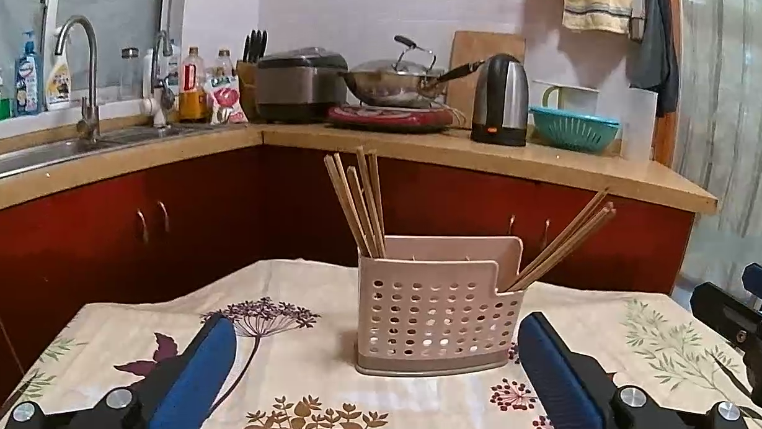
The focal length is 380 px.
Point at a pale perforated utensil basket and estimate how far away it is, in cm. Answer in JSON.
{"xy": [434, 312], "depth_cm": 38.0}
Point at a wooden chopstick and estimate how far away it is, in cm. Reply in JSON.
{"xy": [331, 163], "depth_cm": 31.7}
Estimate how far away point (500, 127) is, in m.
0.881
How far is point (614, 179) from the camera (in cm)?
65.1
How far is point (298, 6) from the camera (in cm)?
148.2
